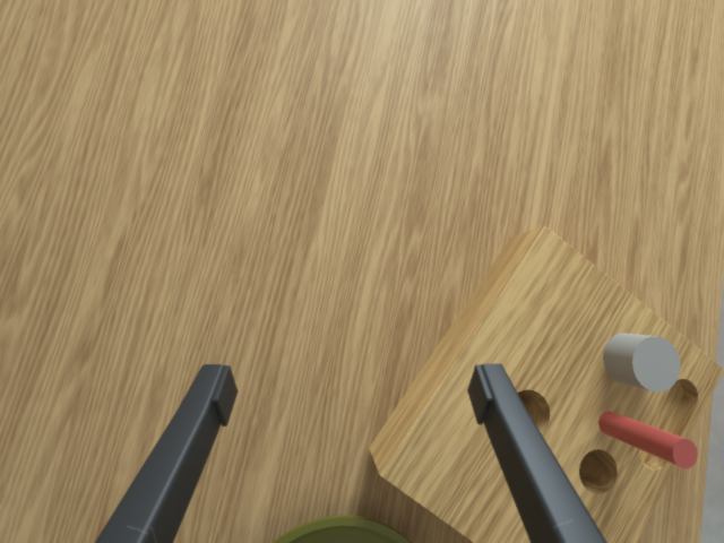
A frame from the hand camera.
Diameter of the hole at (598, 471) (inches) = 1.1 inches
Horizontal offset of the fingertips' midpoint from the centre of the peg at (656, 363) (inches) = 7.4 inches
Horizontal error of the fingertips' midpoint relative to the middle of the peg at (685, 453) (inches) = 7.1 inches
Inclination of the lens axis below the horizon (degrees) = 80°
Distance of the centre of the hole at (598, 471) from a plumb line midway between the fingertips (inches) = 7.1 inches
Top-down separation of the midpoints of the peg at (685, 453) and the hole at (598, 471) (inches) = 1.2 inches
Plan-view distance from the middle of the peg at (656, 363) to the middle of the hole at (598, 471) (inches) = 2.9 inches
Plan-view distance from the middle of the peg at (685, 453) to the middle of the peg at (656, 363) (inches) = 1.7 inches
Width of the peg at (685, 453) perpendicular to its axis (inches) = 0.6 inches
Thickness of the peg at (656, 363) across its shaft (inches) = 1.3 inches
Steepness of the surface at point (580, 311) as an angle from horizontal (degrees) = 0°
